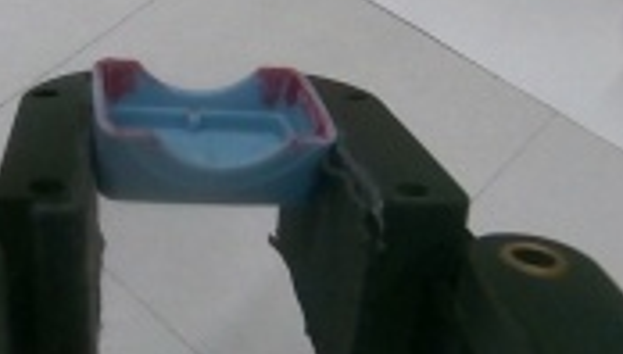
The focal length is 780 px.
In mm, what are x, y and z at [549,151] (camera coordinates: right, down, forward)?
(50, -5, 185)

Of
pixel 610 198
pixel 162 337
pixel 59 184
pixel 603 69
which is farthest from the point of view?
pixel 603 69

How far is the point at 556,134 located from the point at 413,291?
0.376 feet

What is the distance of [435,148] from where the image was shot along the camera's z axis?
0.595 feet

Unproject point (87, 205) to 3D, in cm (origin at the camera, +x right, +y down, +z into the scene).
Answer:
(-2.3, 0.3, 7.7)

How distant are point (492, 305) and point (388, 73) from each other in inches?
4.89

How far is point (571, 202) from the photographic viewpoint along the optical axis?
178mm

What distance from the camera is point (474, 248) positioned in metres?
0.082

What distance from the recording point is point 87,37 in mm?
188

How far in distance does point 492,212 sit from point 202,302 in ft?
0.210

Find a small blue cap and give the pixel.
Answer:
(205,130)

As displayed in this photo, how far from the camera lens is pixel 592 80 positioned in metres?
0.199

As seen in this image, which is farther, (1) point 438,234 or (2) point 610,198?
(2) point 610,198

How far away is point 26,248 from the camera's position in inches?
2.91

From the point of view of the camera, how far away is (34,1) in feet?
0.632

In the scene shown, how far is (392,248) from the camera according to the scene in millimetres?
82

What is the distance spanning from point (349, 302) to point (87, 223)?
0.097ft

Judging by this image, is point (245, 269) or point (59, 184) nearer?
point (59, 184)
